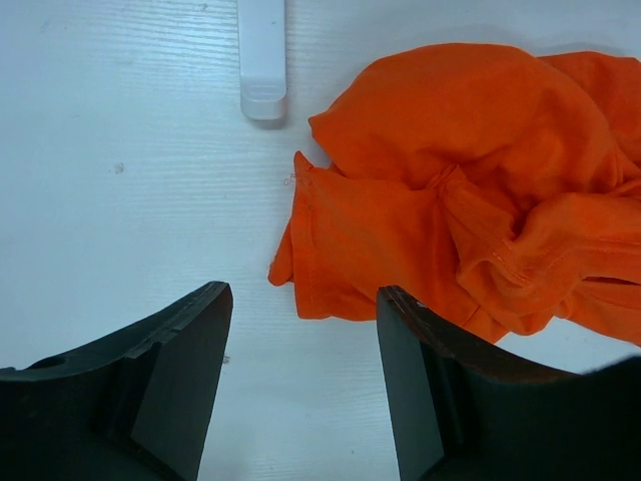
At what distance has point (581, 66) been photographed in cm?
25.7

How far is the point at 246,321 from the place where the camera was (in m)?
0.306

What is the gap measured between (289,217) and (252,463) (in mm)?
221

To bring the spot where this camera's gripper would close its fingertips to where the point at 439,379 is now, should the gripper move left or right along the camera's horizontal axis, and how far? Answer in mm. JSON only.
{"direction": "right", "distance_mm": 30}

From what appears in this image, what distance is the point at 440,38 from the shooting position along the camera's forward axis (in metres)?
0.263

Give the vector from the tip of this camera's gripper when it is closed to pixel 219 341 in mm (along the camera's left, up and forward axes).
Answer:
(28, -16, -13)

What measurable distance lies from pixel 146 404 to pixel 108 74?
0.817ft

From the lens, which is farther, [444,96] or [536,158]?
[536,158]

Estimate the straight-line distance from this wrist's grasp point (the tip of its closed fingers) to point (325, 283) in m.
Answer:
0.136

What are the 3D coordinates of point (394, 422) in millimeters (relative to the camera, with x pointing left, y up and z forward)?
(-24, -55, 121)

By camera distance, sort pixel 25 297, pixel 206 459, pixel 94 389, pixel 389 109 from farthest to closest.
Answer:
pixel 206 459
pixel 25 297
pixel 389 109
pixel 94 389

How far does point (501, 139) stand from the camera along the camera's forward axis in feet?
0.786

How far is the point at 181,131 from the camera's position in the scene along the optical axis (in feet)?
0.875

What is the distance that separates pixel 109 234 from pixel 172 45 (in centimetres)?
13.8

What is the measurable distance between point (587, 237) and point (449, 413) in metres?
0.241

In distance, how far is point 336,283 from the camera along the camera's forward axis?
28.6cm

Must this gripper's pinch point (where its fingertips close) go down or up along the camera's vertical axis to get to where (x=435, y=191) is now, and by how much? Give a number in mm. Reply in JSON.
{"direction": "up", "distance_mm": 51}

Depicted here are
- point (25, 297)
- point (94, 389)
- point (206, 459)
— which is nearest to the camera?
point (94, 389)

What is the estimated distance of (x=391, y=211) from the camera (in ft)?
0.745

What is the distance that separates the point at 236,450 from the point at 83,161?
261mm

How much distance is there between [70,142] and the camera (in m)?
0.263

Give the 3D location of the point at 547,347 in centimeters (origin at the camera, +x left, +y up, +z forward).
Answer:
(-19.8, -8.6, 33.2)

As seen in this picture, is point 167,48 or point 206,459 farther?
point 206,459

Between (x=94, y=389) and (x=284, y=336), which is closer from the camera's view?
(x=94, y=389)

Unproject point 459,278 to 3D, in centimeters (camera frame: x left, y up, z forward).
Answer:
(-8.2, -1.8, 22.5)

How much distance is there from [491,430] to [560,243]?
217 millimetres

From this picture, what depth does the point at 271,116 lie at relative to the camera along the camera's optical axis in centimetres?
24.5
